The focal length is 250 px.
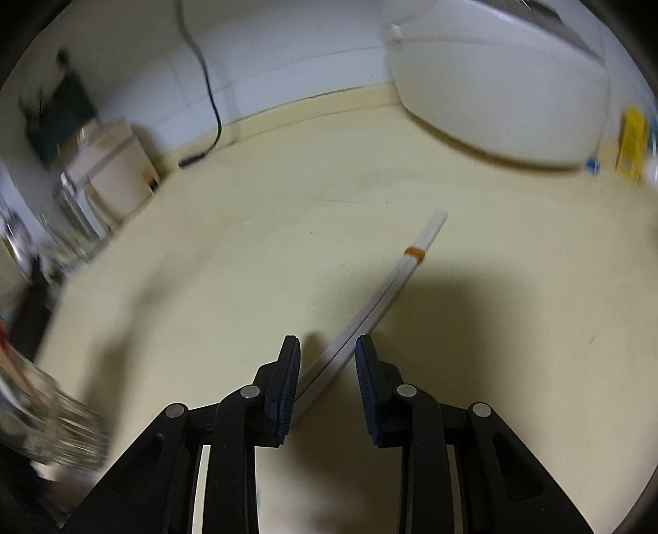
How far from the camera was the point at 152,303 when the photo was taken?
19.5cm

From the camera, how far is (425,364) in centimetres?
10.9

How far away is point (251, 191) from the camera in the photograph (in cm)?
26.5

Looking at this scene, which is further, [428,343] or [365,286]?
[365,286]

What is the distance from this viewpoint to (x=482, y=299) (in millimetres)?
119

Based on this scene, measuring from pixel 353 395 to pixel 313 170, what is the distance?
0.227 m

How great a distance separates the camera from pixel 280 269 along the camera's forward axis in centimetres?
17.4

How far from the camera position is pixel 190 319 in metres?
0.168

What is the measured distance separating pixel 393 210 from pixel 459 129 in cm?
14.2

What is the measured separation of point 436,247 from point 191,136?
52.4cm

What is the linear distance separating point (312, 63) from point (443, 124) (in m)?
0.284

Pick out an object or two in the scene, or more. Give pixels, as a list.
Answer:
- cream canister (110, 173)
- yellow box (631, 139)
- white rice cooker (513, 90)
- black cable (209, 95)
- orange band (414, 254)

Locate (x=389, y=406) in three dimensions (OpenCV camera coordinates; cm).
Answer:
(2.0, 3.9, 7.1)

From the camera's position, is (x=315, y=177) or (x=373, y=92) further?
(x=373, y=92)

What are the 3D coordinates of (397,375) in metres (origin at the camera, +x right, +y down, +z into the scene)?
(0.026, 0.034, 0.086)

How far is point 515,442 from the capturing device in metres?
0.044

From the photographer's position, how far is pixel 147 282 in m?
0.220

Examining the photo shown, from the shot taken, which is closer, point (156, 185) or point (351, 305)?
point (351, 305)
